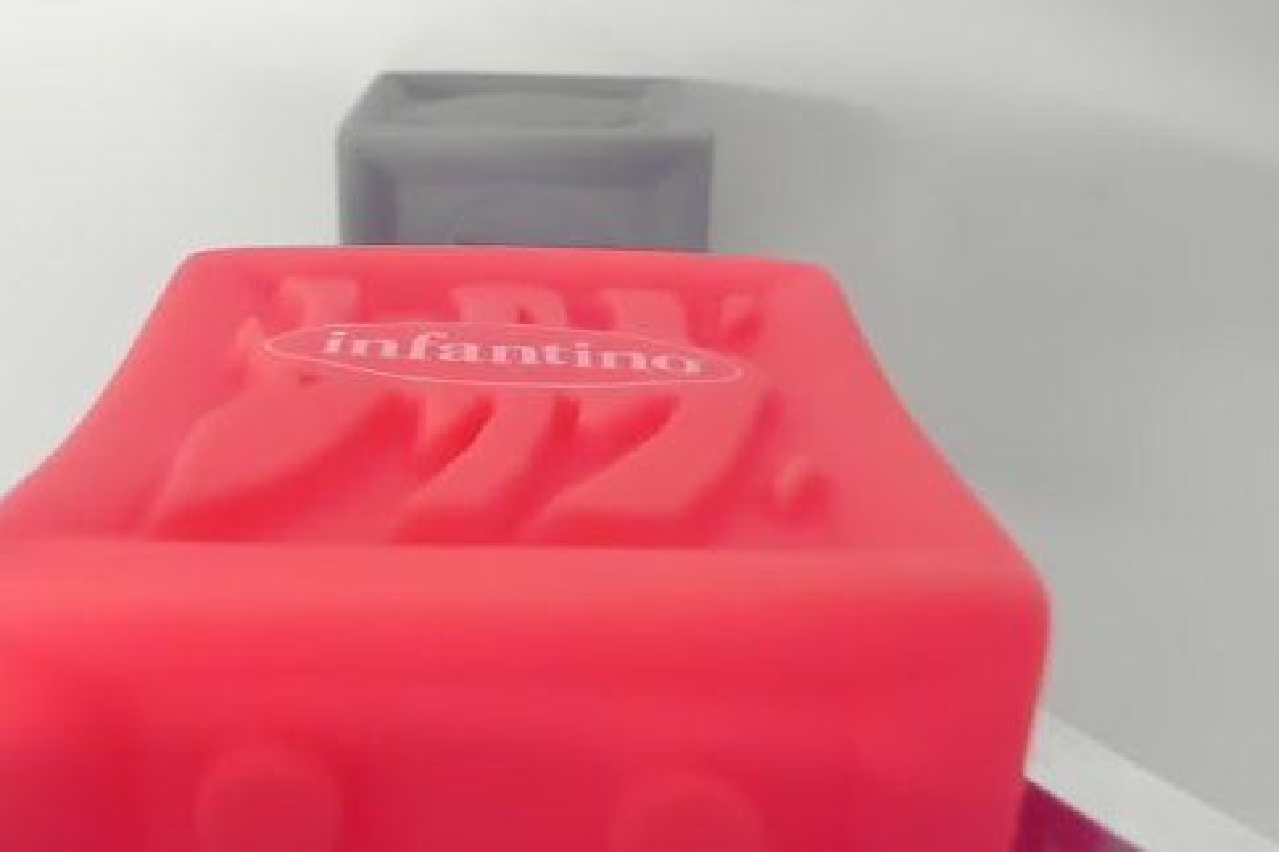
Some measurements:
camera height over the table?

23.5 centimeters.

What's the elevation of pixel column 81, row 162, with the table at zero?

0.0 centimeters.

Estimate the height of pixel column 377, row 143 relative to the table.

5.0 centimeters.

